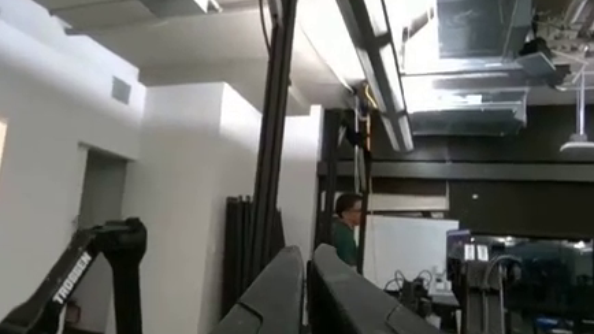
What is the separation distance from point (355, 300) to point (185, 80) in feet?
13.035

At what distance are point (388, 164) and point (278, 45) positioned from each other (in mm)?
3101

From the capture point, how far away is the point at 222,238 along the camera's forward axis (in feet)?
12.062

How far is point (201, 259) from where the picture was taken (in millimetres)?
3443

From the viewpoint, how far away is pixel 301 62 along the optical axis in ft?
11.188

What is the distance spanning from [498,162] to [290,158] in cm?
169.1

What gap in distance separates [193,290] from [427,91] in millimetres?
2394

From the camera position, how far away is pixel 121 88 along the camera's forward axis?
149.55 inches

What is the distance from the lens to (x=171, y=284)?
3.446 meters

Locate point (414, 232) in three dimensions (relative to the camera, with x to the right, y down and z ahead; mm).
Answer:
(872, 490, 3342)

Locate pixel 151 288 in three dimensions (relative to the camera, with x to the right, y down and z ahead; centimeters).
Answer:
(-118.4, 98.2, 347.2)

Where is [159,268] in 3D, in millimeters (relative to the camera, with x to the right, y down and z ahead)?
(-1122, 830, 3502)

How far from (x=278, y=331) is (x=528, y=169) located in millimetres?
3920

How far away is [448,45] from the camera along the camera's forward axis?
2.980 meters

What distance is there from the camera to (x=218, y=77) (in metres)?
3.784

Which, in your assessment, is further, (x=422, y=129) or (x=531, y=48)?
(x=422, y=129)

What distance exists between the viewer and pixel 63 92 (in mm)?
3342

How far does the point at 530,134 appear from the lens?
11.863ft

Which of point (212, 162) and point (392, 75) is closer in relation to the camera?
point (392, 75)

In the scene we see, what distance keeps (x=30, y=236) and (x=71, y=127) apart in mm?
882
